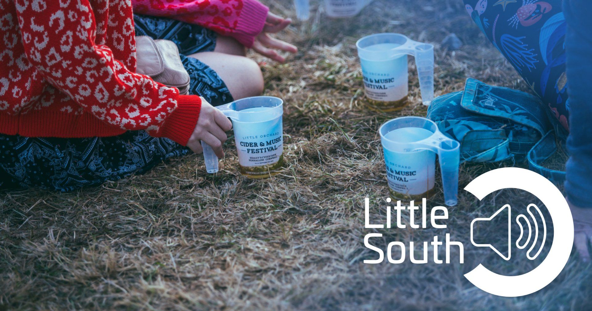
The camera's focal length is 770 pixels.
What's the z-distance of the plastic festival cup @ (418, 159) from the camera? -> 116.0 cm
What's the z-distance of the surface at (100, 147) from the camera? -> 130.6 cm
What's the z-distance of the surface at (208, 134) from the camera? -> 126.3 cm
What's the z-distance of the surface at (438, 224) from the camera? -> 116.8 cm
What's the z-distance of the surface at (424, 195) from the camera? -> 120.9 cm
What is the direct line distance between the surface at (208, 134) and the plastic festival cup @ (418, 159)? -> 34.4 cm
